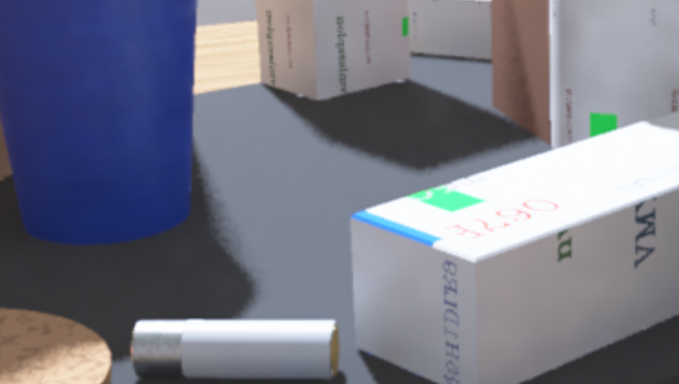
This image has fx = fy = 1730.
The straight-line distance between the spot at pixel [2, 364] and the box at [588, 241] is 15.1 centimetres.
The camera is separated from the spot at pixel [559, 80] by 54.4 centimetres.
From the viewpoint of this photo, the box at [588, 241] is 43.1 centimetres away.
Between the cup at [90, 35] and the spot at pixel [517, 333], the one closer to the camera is the spot at pixel [517, 333].
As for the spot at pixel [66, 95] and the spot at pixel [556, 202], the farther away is the spot at pixel [66, 95].
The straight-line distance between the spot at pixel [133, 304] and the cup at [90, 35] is 8.1 centimetres.
